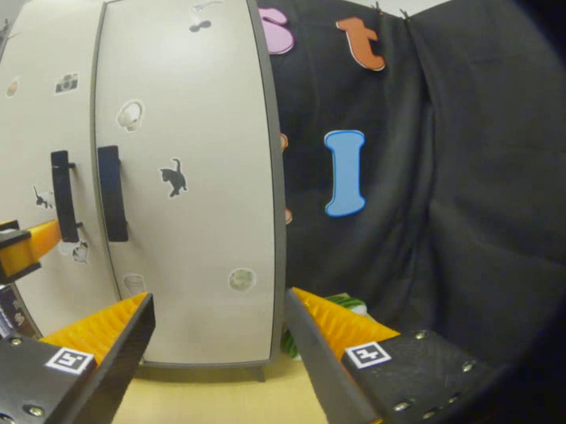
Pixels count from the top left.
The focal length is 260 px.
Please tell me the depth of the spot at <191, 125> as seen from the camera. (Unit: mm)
290 mm.
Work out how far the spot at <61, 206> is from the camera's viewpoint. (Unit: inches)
8.7 in.
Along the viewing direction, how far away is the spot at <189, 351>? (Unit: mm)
366 mm.
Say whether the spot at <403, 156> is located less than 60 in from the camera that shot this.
Yep.
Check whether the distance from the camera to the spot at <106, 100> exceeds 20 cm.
Yep.
